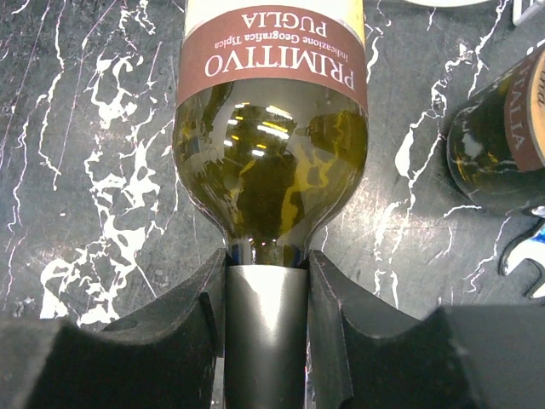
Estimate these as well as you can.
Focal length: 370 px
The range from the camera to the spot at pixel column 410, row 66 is 21.7 cm.
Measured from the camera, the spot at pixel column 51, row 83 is 23.7 cm away.
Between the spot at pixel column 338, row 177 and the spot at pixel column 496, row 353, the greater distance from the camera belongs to the spot at pixel column 338, row 177.
